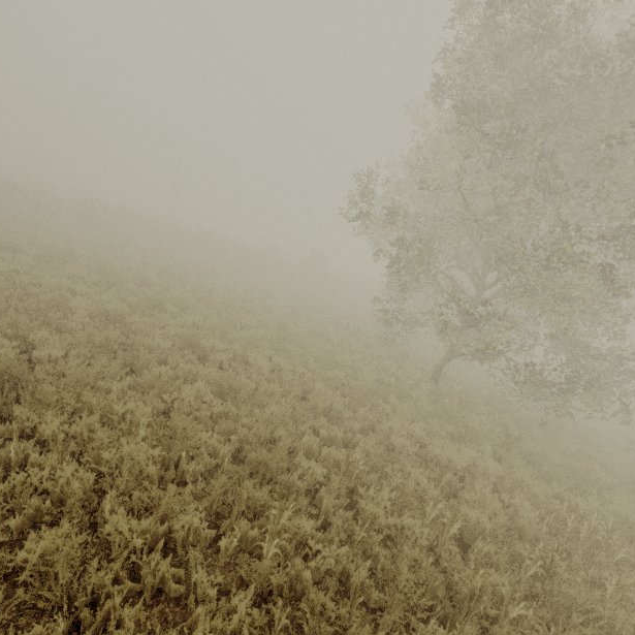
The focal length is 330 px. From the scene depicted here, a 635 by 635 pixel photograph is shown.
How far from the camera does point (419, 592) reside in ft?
11.3

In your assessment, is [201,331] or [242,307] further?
[242,307]

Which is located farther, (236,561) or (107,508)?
(236,561)

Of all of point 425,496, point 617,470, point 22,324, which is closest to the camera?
point 425,496

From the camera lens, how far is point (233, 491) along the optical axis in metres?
4.32

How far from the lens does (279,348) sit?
10.5 metres

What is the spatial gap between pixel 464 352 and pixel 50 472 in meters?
8.59

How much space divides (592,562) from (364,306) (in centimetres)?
2048

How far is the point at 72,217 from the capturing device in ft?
78.2

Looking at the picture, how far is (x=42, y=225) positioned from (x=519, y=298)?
22.9 m

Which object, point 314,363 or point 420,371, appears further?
point 420,371

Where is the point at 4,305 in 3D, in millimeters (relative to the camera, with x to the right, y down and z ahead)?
(-7254, -279, 7630)

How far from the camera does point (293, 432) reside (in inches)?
245

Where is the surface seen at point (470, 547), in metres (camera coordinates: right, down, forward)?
(2.46, 3.71, 5.28)

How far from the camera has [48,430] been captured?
4262 millimetres

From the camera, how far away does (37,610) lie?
2904mm

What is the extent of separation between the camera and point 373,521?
483 cm

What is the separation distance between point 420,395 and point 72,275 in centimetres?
1213

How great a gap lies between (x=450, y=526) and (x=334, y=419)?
325cm

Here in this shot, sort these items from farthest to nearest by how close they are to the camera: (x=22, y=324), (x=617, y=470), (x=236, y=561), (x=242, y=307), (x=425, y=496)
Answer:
1. (x=242, y=307)
2. (x=617, y=470)
3. (x=22, y=324)
4. (x=425, y=496)
5. (x=236, y=561)

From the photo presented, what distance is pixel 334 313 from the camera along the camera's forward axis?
1931cm

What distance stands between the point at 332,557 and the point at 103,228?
1058 inches

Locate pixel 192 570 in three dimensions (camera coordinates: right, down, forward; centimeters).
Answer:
(-139, 283, 364)
